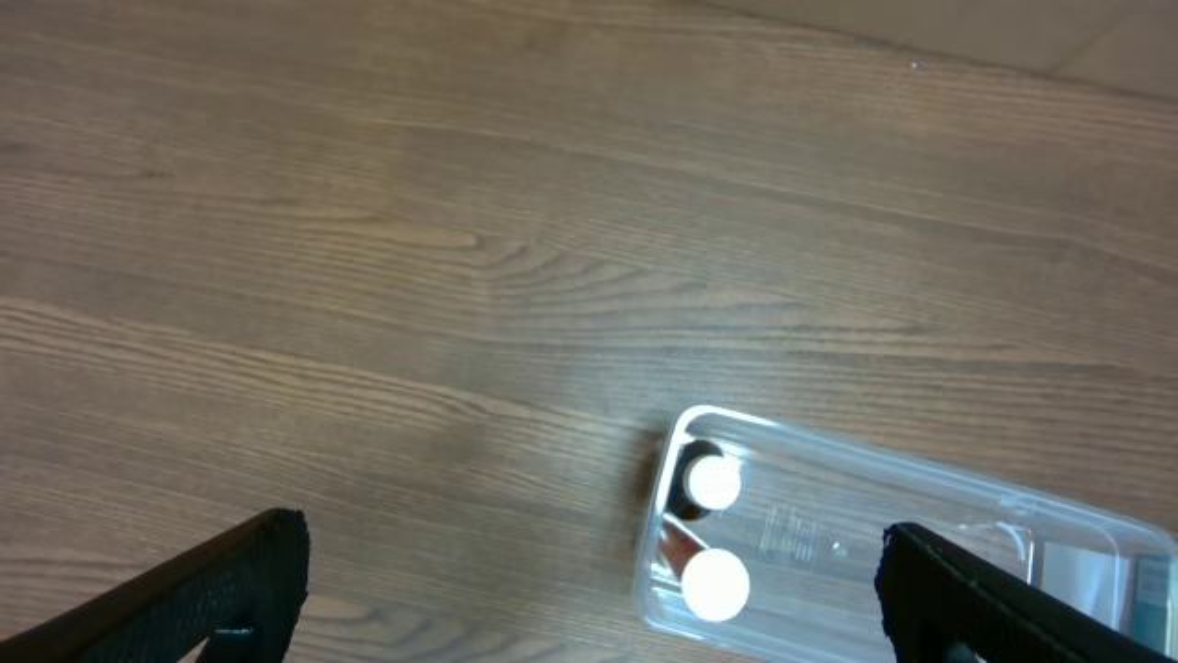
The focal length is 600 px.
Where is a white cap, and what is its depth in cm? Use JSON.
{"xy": [713, 581], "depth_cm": 30.1}
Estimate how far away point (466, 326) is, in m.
0.459
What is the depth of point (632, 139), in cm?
49.9
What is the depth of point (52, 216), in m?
0.456
